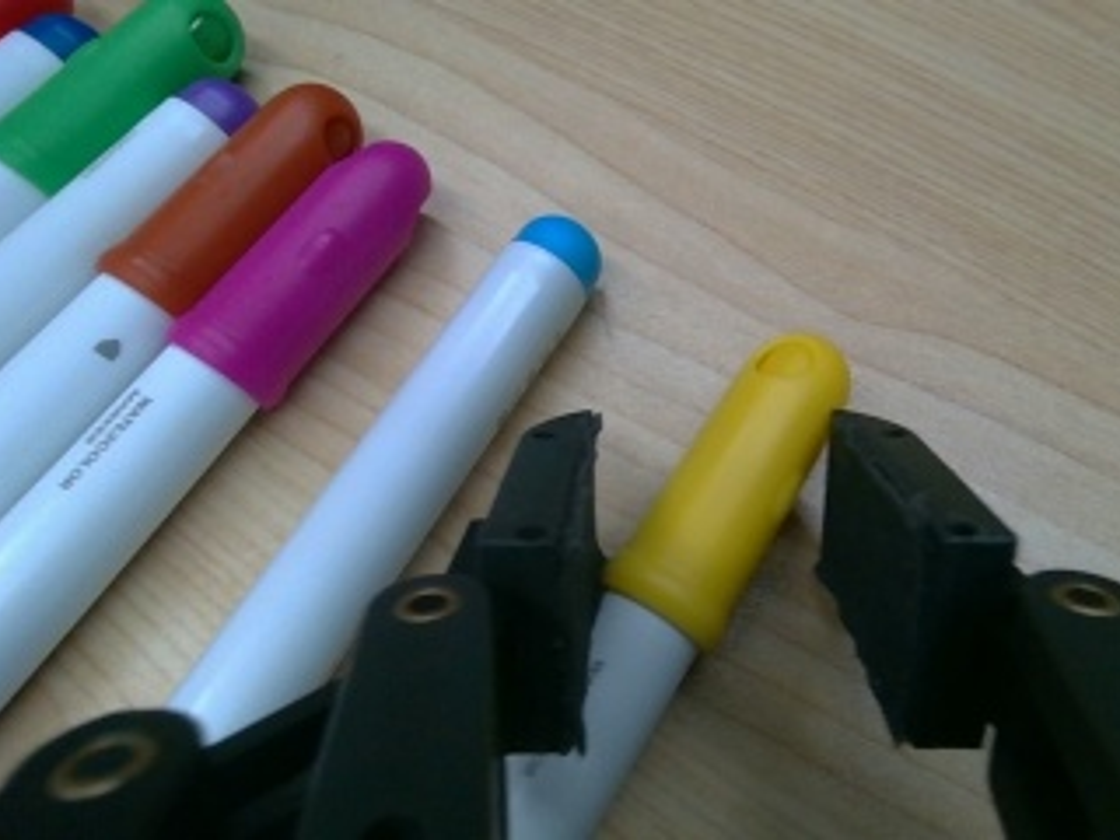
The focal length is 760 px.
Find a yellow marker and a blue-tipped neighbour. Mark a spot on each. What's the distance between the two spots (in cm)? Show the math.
Yellow marker: at (733, 502), depth ≈ 10.3 cm
Blue-tipped neighbour: at (418, 460), depth ≈ 10.3 cm
Gap in the image plane ≈ 4.3 cm
Depth gap = 10.3 - 10.3 = 0.0 cm
Distance = √(gap in the image plane² + depth gap²) = √(4.3² + 0.0²) = 4.3 cm
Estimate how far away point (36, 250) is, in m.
0.113
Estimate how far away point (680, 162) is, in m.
0.140
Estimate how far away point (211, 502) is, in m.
0.113
